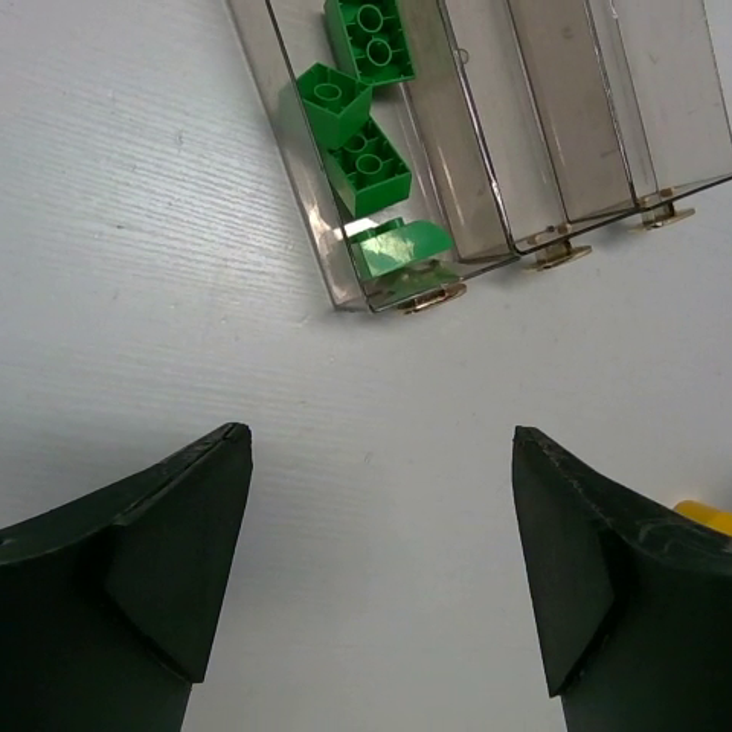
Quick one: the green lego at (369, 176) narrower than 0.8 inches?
no
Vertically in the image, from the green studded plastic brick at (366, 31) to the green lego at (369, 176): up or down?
down
